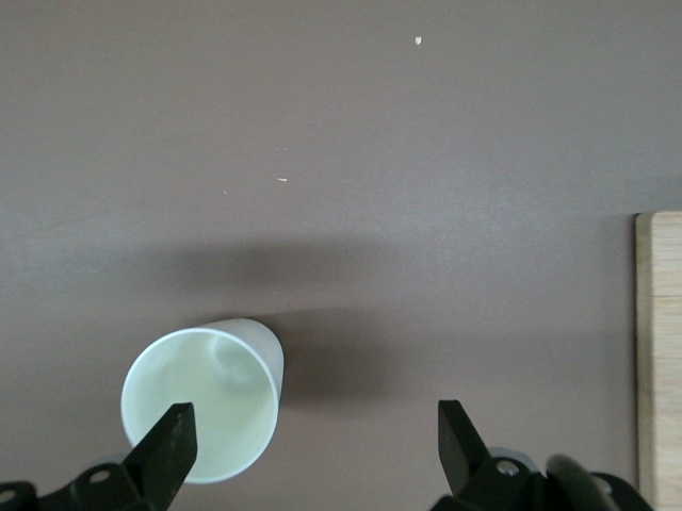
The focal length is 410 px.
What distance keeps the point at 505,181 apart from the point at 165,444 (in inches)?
9.39

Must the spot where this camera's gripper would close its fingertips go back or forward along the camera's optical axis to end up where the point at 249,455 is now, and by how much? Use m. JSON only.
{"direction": "forward", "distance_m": 0.041}

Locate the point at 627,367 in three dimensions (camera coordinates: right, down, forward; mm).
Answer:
(185, 72, 267)

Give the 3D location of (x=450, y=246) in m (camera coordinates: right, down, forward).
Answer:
(0.070, -0.007, 0.270)

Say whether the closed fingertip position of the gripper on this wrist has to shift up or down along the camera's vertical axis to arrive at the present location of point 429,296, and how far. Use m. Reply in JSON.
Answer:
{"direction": "up", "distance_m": 0.034}

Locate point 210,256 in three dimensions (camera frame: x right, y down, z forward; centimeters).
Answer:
(-8.9, -0.1, 27.7)

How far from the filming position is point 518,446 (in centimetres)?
27.1

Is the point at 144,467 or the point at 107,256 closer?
the point at 144,467

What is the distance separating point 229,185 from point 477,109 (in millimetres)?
170

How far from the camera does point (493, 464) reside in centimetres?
10.5

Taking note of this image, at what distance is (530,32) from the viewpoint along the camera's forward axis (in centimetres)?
26.3

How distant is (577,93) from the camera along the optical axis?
10.35 inches

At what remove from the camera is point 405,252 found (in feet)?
0.889

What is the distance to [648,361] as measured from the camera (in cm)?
25.6

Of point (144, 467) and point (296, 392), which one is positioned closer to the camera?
point (144, 467)

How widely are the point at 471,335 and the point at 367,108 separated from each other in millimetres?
164

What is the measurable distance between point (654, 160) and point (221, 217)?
0.284 metres

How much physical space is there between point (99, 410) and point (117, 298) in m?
0.080

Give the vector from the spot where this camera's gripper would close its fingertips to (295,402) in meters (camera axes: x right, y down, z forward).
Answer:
(-0.021, 0.039, 0.114)

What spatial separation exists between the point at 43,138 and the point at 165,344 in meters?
0.184

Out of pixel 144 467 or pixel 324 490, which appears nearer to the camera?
pixel 144 467

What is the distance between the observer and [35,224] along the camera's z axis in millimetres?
281

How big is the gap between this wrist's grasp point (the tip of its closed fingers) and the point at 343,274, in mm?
120

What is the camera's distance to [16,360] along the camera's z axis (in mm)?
285

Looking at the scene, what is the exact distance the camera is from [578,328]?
26.8 cm
